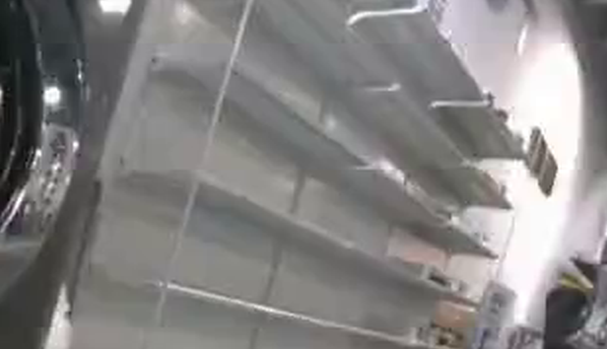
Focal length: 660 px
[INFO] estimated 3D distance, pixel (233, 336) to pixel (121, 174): 94 centimeters
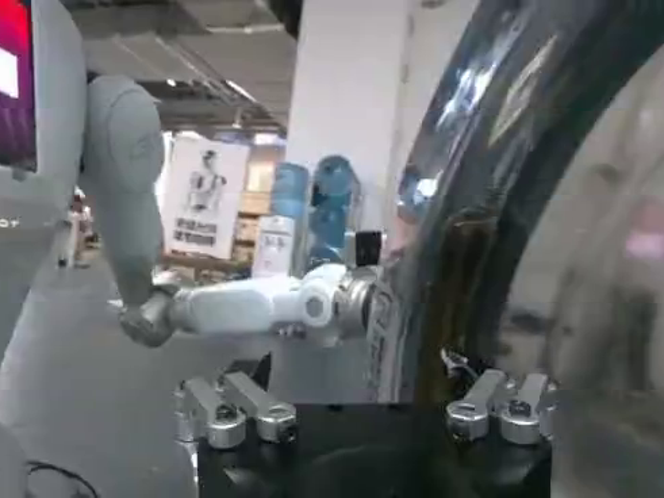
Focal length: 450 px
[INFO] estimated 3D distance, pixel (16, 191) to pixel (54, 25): 15 centimeters
